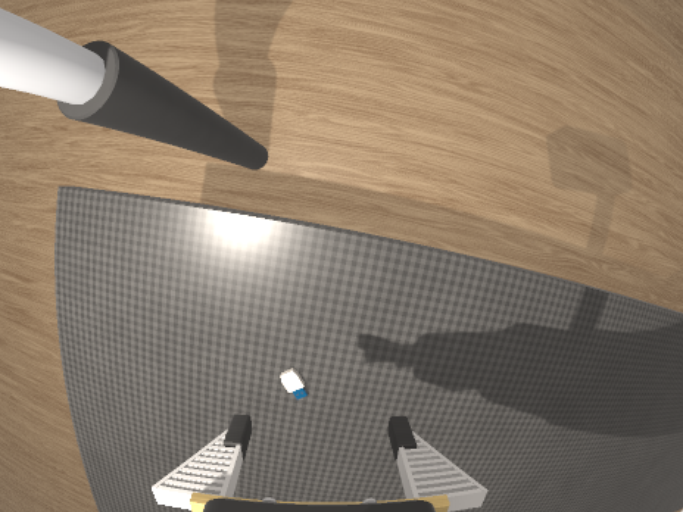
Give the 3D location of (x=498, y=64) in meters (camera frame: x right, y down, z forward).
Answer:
(0.585, -0.718, 1.074)

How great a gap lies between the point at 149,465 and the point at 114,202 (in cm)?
34.5

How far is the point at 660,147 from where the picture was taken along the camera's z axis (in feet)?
3.711

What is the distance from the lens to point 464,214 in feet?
3.829

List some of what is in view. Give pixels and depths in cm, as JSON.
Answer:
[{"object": "plug", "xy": [293, 383], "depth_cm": 33.0}]

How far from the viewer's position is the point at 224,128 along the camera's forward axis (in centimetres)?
63.0

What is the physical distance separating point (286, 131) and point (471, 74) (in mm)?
695

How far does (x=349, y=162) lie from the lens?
112.8 cm

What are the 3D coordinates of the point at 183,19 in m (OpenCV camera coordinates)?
(-0.579, -0.901, 1.009)

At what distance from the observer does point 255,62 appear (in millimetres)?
1056

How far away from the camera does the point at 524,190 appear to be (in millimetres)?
1157

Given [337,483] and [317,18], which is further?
[317,18]

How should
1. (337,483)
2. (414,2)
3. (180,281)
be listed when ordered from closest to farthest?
(180,281) → (337,483) → (414,2)

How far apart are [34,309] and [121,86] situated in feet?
5.174

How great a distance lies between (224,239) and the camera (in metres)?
0.312

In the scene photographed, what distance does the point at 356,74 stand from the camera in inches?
42.35

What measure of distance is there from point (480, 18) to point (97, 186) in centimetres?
159.8

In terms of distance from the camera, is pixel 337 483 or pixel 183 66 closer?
pixel 337 483
